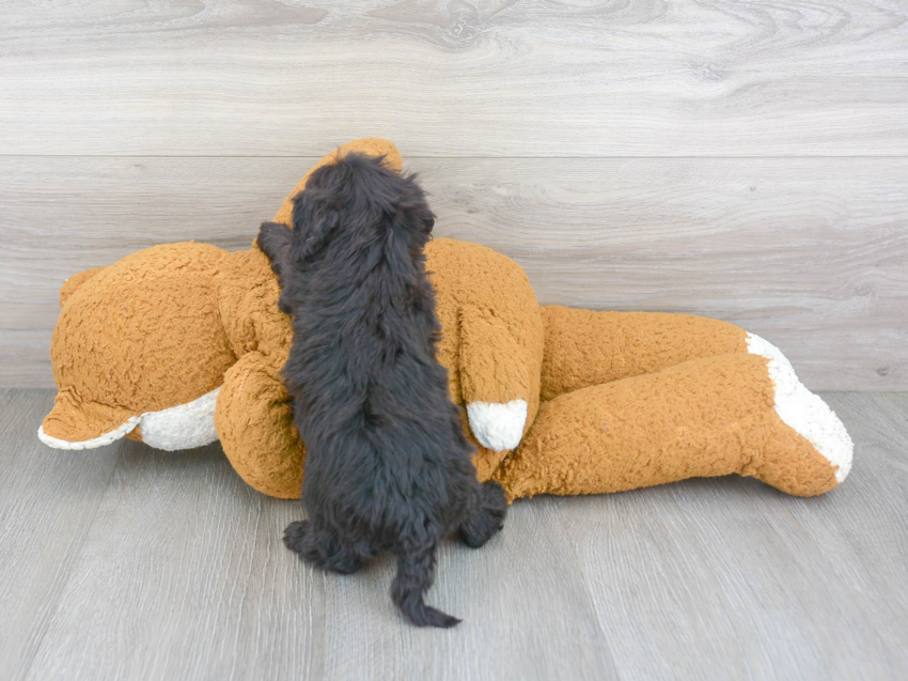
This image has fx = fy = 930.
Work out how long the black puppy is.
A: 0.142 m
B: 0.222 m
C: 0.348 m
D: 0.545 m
C: 0.348 m
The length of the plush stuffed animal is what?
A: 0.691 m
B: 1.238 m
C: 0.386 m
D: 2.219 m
A: 0.691 m
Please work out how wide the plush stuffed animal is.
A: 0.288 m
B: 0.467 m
A: 0.288 m
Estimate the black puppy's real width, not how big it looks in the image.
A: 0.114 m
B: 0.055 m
A: 0.114 m
